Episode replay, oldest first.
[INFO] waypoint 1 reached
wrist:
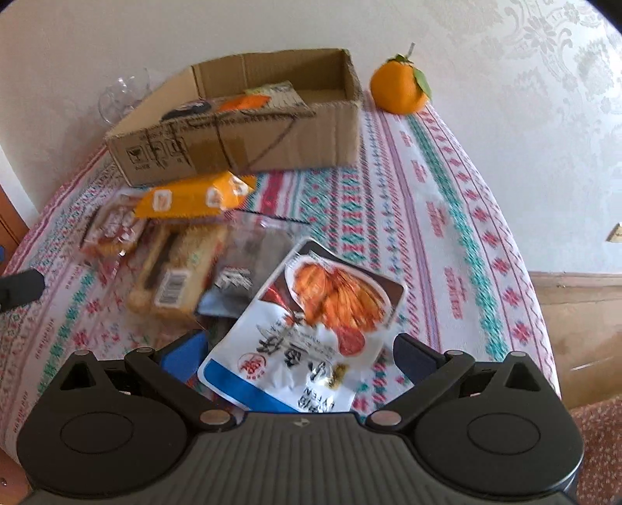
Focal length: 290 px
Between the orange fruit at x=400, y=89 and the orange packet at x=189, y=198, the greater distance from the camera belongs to the orange fruit.
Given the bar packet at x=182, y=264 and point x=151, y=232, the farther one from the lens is point x=151, y=232.
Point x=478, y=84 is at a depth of 0.355 m.
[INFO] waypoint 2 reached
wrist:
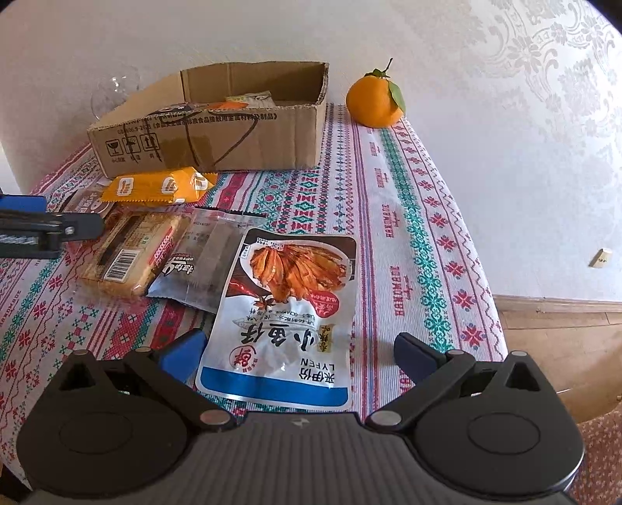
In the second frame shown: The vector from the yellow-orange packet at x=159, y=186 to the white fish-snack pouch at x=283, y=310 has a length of 0.120 m.
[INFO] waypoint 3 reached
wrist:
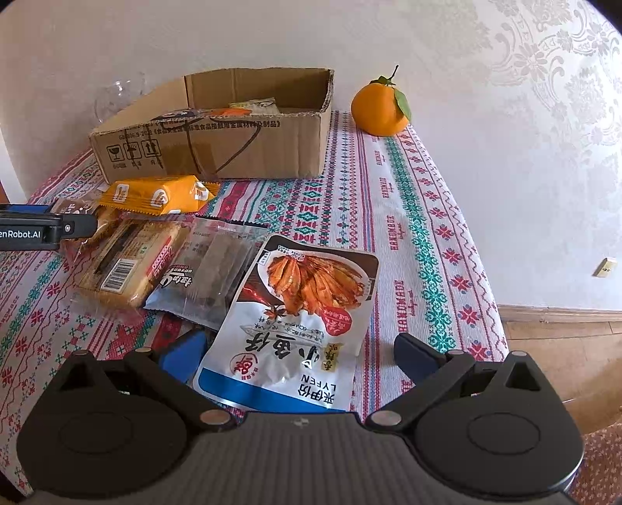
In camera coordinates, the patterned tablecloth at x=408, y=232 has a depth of 0.217 m.
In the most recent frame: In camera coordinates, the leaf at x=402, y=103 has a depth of 0.325 m.
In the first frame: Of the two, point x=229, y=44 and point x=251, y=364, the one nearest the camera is point x=251, y=364.
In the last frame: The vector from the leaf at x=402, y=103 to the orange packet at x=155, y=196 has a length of 0.327 m.
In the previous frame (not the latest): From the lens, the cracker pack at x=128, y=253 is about 0.166 m away.
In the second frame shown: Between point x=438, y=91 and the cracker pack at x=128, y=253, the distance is 0.504 m.
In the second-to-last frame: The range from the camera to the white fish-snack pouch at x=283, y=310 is 0.153 m.
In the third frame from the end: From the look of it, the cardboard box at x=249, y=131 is 0.217 m from the camera.
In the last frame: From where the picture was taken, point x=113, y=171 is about 0.251 m away.
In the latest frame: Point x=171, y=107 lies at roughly 0.368 m from the camera.
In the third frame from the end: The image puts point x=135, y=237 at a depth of 0.190 m.
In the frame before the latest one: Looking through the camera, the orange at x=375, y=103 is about 0.335 m away.
